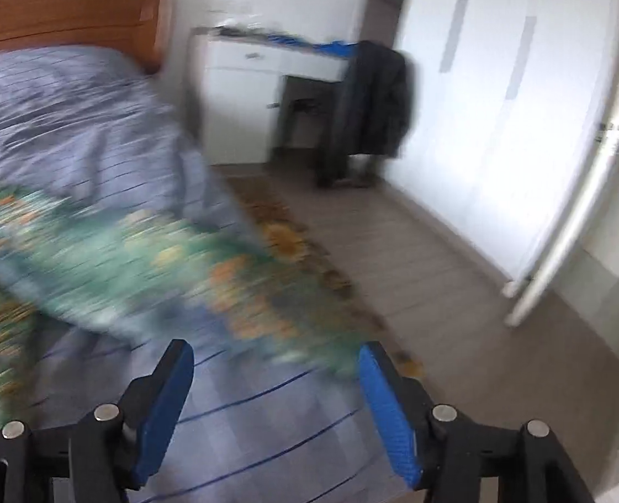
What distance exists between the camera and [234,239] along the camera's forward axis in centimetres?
37.8

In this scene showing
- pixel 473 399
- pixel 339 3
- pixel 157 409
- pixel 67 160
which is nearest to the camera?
pixel 157 409

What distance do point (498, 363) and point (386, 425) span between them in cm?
127.0

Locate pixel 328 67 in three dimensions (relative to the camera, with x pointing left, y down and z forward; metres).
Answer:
(-0.130, -1.050, 1.729)

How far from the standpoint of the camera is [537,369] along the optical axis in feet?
3.570

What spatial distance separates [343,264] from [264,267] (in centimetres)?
104.9

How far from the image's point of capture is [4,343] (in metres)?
0.199

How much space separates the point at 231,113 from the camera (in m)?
1.634

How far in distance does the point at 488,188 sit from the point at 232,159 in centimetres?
140.0

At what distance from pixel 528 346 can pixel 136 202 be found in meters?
1.495

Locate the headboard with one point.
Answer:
(26,21)

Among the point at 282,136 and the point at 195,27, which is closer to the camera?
the point at 195,27

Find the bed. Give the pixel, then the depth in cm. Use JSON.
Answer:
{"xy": [59, 116], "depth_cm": 75.8}

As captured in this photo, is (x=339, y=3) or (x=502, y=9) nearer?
(x=502, y=9)

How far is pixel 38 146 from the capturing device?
1.859 ft

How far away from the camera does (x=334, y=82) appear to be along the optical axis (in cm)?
180.8

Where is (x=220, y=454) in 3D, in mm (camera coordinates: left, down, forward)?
(58, 140, 197)

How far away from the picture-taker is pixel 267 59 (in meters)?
1.543

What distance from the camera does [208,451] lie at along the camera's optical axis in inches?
7.75
